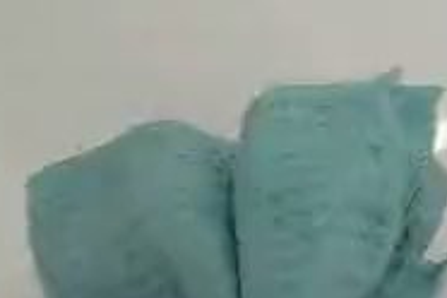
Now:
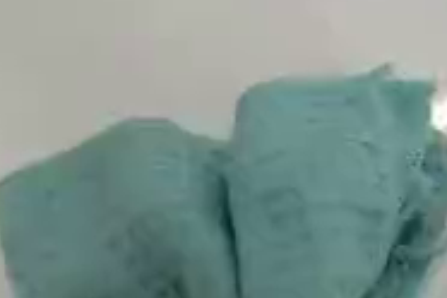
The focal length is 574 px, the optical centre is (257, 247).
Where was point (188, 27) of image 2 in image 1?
[162, 11]
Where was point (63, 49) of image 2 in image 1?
[58, 29]
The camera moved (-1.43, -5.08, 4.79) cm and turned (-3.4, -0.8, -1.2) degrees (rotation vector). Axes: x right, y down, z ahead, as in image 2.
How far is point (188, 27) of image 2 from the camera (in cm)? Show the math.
Match in image 1: (162, 11)
Lens distortion: small
With the camera's turn undone = (162, 11) rotated by (3.4, 0.8, 1.2) degrees = (173, -31)
Parallax in y = -31 - 27 = -58 px
Pixels from centre = -31 - 247 = -278 px
Depth = (focal length * move down - pixels from centre * move ahead) / parallax = (574 * (-5.08) - (-278) * 4.79) / (-58) = (-2915.92 - (-1331.62)) / (-58) = -1584.3 / (-58) = 27.3 cm
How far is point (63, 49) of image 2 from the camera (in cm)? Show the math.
Match in image 1: (58, 29)
Lens distortion: small
With the camera's turn undone = (58, 29) rotated by (3.4, 0.8, 1.2) degrees = (67, -14)
Parallax in y = -14 - 49 = -63 px
Pixels from centre = -14 - 247 = -261 px
Depth = (focal length * move down - pixels from centre * move ahead) / parallax = (574 * (-5.08) - (-261) * 4.79) / (-63) = (-2915.92 - (-1250.19)) / (-63) = -1665.73 / (-63) = 26.4 cm
